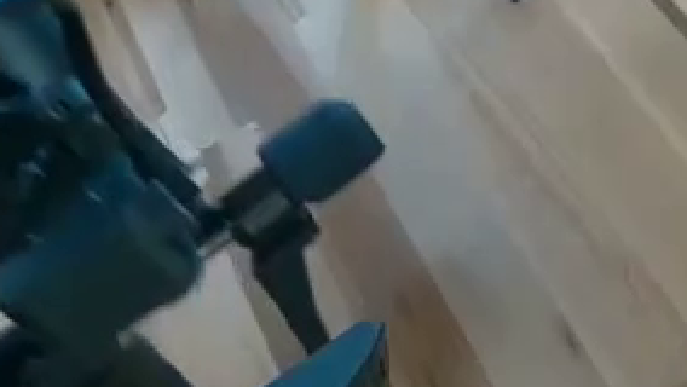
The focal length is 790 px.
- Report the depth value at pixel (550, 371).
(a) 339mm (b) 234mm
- a
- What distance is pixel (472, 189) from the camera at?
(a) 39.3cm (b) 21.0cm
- a
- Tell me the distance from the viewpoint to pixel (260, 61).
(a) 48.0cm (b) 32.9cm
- a
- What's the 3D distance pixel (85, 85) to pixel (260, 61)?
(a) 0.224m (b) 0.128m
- a
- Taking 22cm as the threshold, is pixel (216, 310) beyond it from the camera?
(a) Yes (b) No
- a
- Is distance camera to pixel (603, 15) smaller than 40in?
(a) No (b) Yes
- b
